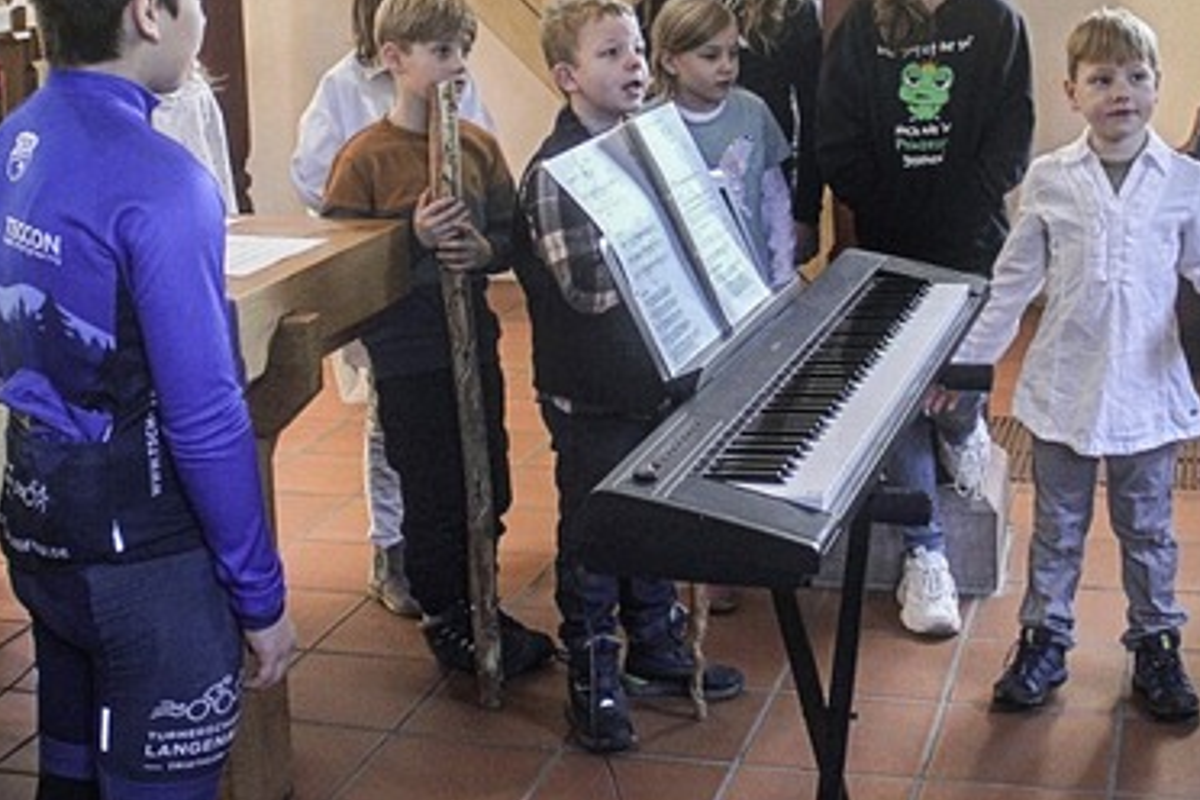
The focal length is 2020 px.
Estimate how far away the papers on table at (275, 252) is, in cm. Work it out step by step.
Endpoints: (226, 240), (326, 240)
Physical size ≈ 17.3 cm
Apparent size = 326 − 226 = 100 px
Depth = focal length × physical size / apparent size = 2020 × 17.3 / 100 = 349.5 cm
